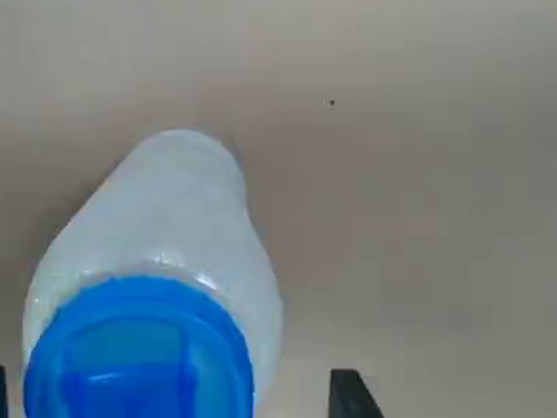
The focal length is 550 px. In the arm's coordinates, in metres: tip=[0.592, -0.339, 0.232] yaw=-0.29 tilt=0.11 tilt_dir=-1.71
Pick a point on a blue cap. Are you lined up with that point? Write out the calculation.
Blue cap: at (139, 403)
Going straight down, the gripper lands at: (171, 377)
Gap right in the image ~ -0.005 m
Gap up in the image ~ 0.008 m, after correcting for the viewing angle (in raw pixels, the point is below the landing spot)
Image right, in the arm's axes = (cos(yaw), sin(yaw)) = (cos(-0.29), sin(-0.29)) = (0.958, -0.286)
Image up, in the arm's axes = (-sin(yaw), cos(yaw)) = (0.286, 0.958)
Move = gap right * image right + gap up * image up = -0.005 * (0.958, -0.286) + 0.008 * (0.286, 0.958) = (-0.003, 0.009) m
Goal = tip + move = (0.592, -0.339) + (-0.003, 0.009) = (0.589, -0.330) m
Length of the move = sqrt((-0.003)**2 + 0.009**2) = 0.009 m
Lined up (within 0.02 m)? 0.009 < 0.02, so yes
